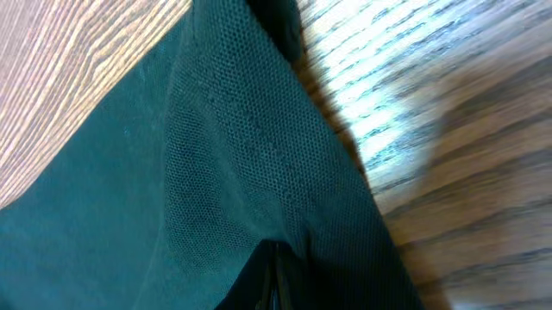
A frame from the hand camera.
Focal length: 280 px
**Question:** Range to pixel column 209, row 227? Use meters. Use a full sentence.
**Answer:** From the lens, pixel column 209, row 227 is about 0.109 meters away.

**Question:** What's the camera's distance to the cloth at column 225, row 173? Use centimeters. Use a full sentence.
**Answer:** From the lens, the cloth at column 225, row 173 is about 10.0 centimeters away.

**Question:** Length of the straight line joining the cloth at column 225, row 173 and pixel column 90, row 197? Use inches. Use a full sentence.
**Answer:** The cloth at column 225, row 173 and pixel column 90, row 197 are 4.0 inches apart.

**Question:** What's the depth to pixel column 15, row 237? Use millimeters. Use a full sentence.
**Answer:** Seen from the camera, pixel column 15, row 237 lies at a depth of 209 millimeters.

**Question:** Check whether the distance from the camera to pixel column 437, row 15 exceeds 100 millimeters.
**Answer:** Nope.

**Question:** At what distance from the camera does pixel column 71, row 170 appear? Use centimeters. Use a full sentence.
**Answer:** Along the camera's viewing axis, pixel column 71, row 170 is 15.6 centimeters out.

